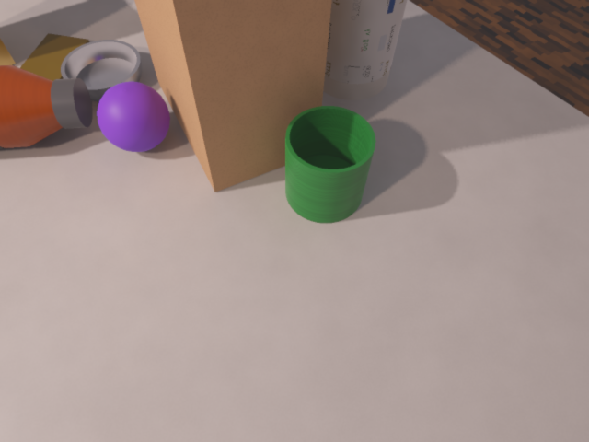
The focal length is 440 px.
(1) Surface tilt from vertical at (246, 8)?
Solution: ~0°.
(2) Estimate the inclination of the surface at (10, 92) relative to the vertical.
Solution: ~54°.
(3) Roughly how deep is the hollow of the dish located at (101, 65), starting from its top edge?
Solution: ~1.2 centimeters.
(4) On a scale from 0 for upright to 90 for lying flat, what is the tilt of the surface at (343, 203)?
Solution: ~0°.
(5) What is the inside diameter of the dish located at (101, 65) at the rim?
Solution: ~4.9 centimeters.
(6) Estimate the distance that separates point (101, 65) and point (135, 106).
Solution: ~10.2 centimeters.
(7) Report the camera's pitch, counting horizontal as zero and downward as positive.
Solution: ~57°.
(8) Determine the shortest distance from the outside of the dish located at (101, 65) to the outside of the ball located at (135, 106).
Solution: ~2.1 centimeters.
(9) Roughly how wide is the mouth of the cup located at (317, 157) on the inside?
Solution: ~4.4 centimeters.
